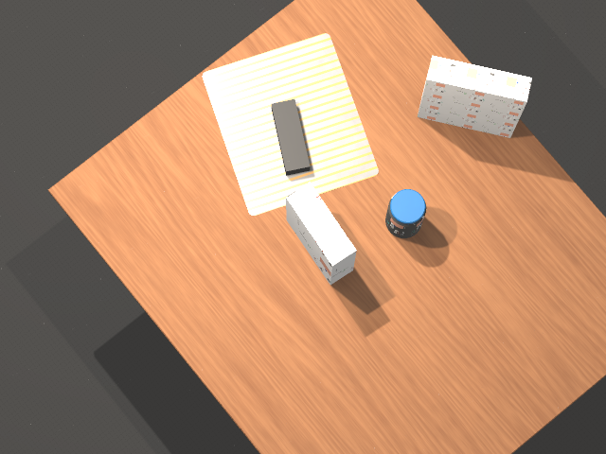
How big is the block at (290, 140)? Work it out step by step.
Real size ≈ 16.3 cm
Edge pixels: (282, 101), (298, 172)
Apparent size = sqrt((298 - 282)^2 + (172 - 101)^2) = 73 px
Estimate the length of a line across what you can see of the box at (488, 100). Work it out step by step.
Real size ≈ 21.1 cm
Edge pixels: (424, 86), (524, 108)
Apparent size = sqrt((524 - 424)^2 + (108 - 86)^2) = 102 px
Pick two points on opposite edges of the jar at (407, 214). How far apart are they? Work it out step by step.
Real size ≈ 7.5 cm
Edge pixels: (388, 208), (422, 219)
Apparent size = sqrt((422 - 388)^2 + (219 - 208)^2) = 36 px
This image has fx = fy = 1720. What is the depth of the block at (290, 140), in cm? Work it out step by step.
Distance from the camera = focal length * real size / apparent size = 1720 * 16.3 / 73 = 384.1 cm
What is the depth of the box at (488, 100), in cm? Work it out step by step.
Distance from the camera = focal length * real size / apparent size = 1720 * 21.1 / 102 = 355.8 cm
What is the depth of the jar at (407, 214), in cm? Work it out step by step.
Distance from the camera = focal length * real size / apparent size = 1720 * 7.5 / 36 = 358.3 cm
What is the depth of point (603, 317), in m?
3.71
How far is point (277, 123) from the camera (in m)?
3.76
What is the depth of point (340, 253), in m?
3.51
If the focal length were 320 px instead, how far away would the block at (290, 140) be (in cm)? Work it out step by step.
Distance from the camera = focal length * real size / apparent size = 320 * 16.3 / 73 = 71.5 cm
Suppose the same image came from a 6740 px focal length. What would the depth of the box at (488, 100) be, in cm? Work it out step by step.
Distance from the camera = focal length * real size / apparent size = 6740 * 21.1 / 102 = 1394.3 cm
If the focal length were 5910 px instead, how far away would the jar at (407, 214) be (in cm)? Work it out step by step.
Distance from the camera = focal length * real size / apparent size = 5910 * 7.5 / 36 = 1231.2 cm
